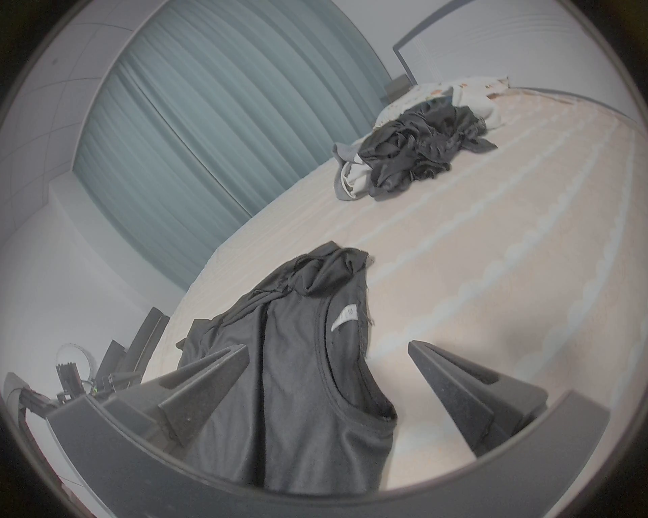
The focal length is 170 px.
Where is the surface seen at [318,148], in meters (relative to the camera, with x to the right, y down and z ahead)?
(-0.037, -0.904, 1.287)

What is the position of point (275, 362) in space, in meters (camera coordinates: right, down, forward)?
(-0.055, 0.121, 0.183)

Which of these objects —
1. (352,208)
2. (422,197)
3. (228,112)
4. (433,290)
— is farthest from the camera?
(228,112)

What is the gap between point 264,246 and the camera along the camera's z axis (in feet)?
1.743

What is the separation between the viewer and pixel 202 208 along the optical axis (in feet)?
4.860

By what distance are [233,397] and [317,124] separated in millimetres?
1597

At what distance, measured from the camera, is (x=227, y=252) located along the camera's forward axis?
91.6 centimetres

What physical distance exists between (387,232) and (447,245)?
86 millimetres

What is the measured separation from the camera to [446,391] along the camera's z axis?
0.170ft

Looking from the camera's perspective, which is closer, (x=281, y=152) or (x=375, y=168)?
(x=375, y=168)

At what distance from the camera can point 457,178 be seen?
0.214 m

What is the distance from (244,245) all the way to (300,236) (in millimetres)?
452

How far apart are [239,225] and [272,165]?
669mm

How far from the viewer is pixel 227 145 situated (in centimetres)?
118.8

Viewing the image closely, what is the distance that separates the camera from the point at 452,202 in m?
0.192

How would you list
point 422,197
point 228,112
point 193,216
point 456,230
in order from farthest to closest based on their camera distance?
1. point 193,216
2. point 228,112
3. point 422,197
4. point 456,230

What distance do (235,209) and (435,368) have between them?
1.792 meters

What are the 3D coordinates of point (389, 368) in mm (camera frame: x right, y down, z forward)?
(52, 86, 119)

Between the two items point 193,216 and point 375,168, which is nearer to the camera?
point 375,168

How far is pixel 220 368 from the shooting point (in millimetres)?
66

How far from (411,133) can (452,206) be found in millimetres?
204

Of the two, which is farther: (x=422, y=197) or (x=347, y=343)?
(x=422, y=197)

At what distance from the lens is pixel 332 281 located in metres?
0.203
